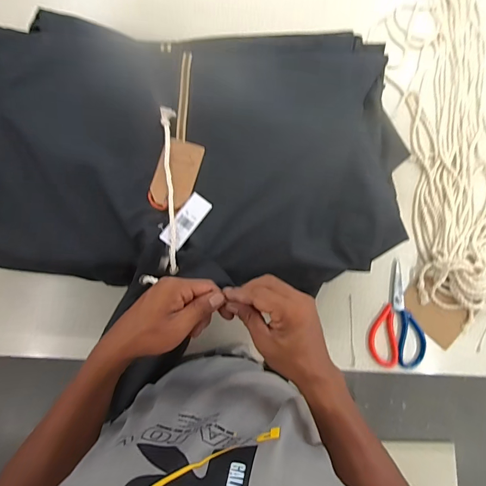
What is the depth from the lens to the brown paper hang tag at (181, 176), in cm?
52.4
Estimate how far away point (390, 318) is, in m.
0.66
